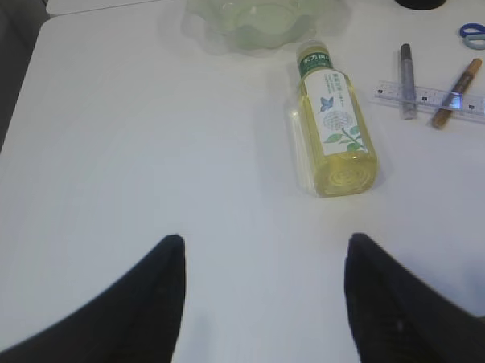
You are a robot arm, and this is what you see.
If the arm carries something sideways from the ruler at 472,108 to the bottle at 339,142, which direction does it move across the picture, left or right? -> left
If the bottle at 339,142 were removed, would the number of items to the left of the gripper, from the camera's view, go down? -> no
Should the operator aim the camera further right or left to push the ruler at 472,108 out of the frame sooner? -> left
